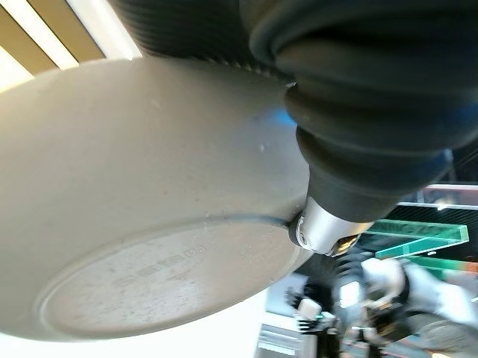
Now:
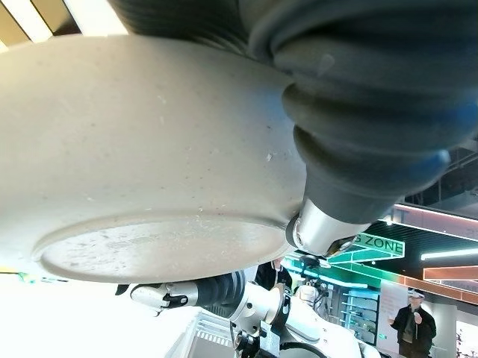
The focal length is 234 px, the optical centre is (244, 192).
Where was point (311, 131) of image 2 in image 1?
on the gripper
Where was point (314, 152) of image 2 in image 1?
on the gripper
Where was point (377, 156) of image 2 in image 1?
on the gripper
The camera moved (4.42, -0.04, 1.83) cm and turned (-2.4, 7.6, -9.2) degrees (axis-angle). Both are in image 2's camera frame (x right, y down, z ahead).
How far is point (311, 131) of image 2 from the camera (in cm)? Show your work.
In image 1: it moves with the camera, so can't triangulate
Estimated depth ≈ 7.3 cm
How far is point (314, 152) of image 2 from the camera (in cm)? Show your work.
In image 1: it moves with the camera, so can't triangulate
Estimated depth ≈ 8.0 cm
